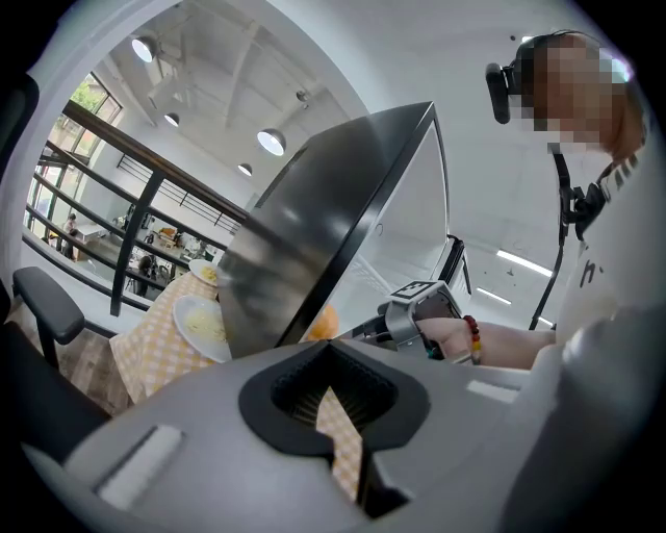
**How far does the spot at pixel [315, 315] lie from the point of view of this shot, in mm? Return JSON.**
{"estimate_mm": 140}

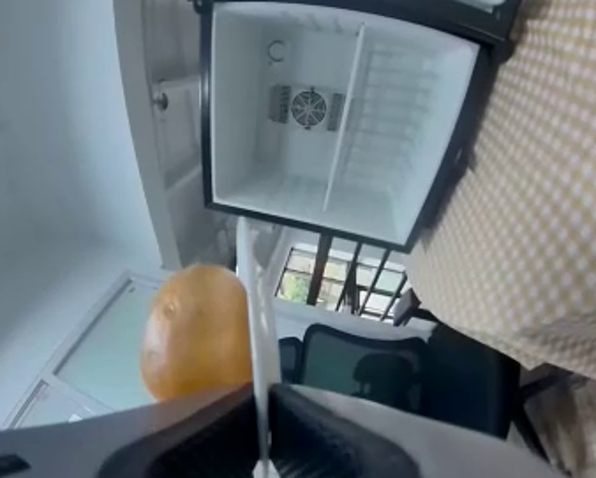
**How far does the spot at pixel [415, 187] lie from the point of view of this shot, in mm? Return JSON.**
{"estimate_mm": 497}

